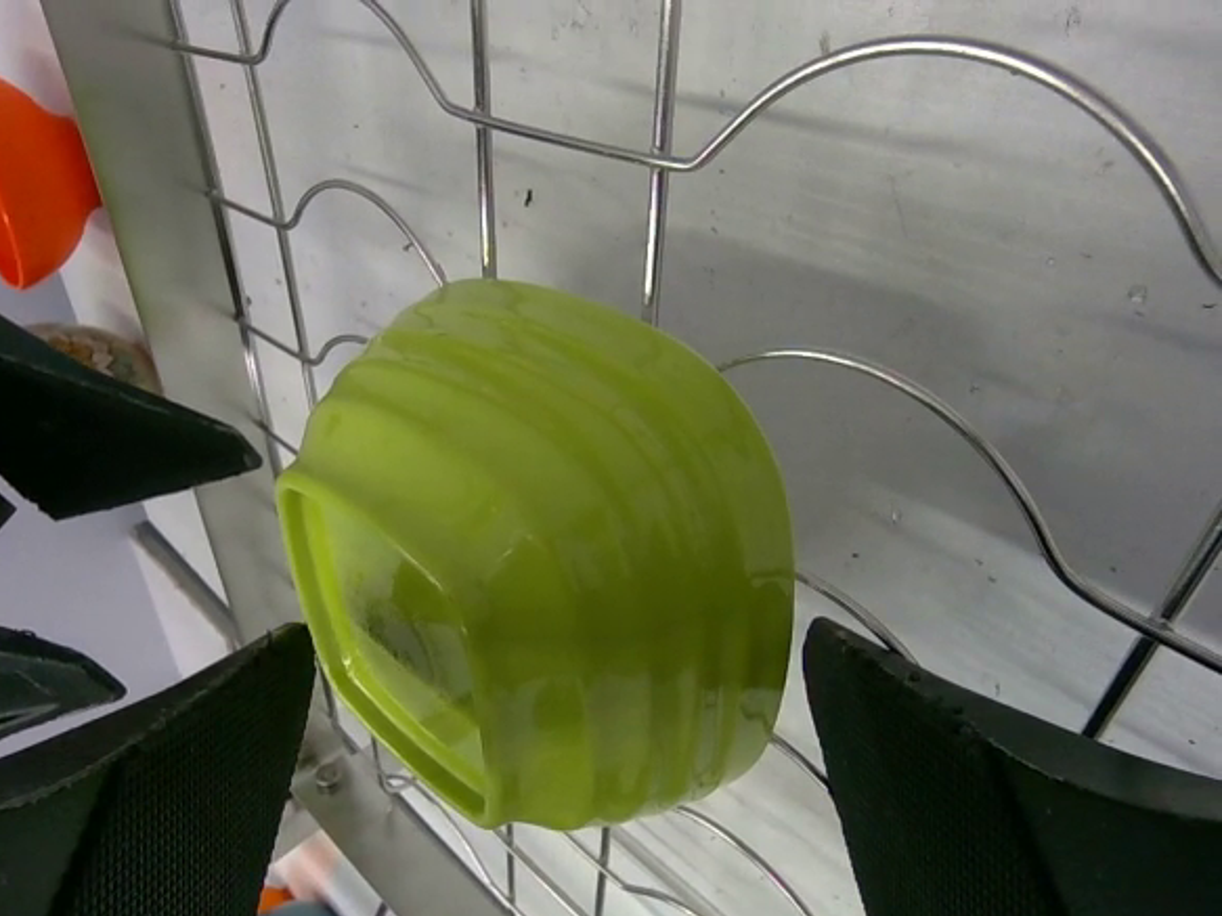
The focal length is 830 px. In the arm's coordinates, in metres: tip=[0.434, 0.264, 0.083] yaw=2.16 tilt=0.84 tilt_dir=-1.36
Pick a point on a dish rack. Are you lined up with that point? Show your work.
Dish rack: at (623, 881)
Going straight down, the gripper lands at: (560, 615)
Offset right in the picture ≈ -0.042 m, ignoring height (the point only appears right of the landing spot because of the viewpoint)
Offset up in the picture ≈ -0.216 m
Picture right, in the arm's axes = (cos(yaw), sin(yaw)) = (cos(2.16), sin(2.16)) = (-0.556, 0.831)
Picture up, in the arm's axes = (-sin(yaw), cos(yaw)) = (-0.831, -0.556)
Move = offset right * picture right + offset up * picture up = -0.042 * (-0.556, 0.831) + (-0.216) * (-0.831, -0.556) = (0.203, 0.085) m
New position = tip + move = (0.434, 0.264) + (0.203, 0.085) = (0.637, 0.349) m
Distance to move = sqrt(0.203^2 + 0.085^2) = 0.220 m
Lined up (within 0.02 m)? 0.220 >= 0.02, so no
